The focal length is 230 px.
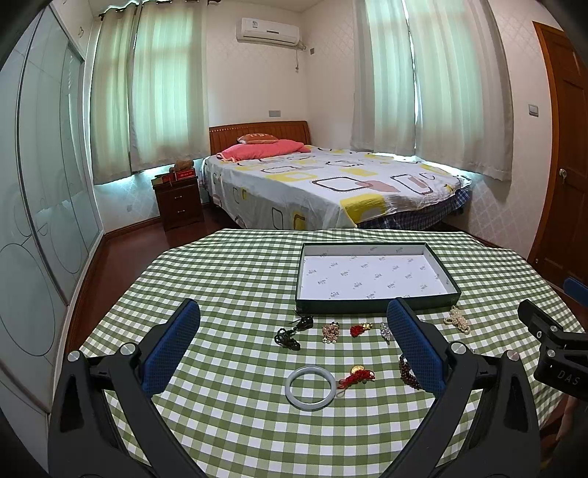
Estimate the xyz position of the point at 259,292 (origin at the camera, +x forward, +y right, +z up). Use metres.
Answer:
(0.462, -0.073, -0.114)

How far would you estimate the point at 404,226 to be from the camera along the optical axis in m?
0.99

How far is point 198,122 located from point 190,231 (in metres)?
1.19

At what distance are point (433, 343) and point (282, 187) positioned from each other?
3.229 ft

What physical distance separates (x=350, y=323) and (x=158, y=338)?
35.2cm

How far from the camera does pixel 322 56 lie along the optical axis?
2.23m

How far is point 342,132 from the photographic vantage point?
246.9 centimetres

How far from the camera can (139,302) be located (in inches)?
16.59

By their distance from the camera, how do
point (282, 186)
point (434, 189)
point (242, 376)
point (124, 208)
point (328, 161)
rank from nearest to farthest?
point (242, 376)
point (282, 186)
point (434, 189)
point (328, 161)
point (124, 208)

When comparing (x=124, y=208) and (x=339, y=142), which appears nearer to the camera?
(x=124, y=208)

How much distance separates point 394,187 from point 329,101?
2.04 meters

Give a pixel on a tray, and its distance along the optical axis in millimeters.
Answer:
[375, 302], 371 millimeters

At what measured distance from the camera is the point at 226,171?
1674 millimetres

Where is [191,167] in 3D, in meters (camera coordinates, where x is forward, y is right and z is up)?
(2.059, -1.047, 0.713)

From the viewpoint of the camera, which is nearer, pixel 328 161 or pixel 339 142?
pixel 328 161

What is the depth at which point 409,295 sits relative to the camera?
41.5 cm

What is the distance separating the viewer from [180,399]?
0.768ft

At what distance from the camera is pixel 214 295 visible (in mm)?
455

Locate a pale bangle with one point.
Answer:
(311, 387)
